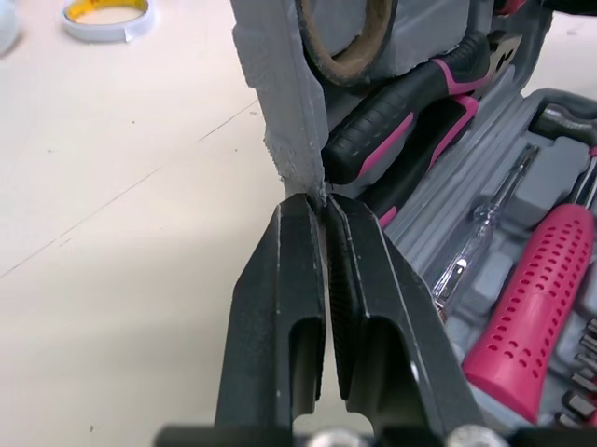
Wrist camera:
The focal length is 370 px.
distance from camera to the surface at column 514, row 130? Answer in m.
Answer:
0.203
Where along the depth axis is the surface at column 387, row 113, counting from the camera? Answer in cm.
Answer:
10.5
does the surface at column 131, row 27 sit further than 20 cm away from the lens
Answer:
Yes.
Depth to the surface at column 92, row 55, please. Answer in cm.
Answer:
31.4
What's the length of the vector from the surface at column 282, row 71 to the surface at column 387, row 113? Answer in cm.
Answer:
4.2
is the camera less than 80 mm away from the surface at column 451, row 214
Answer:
No.
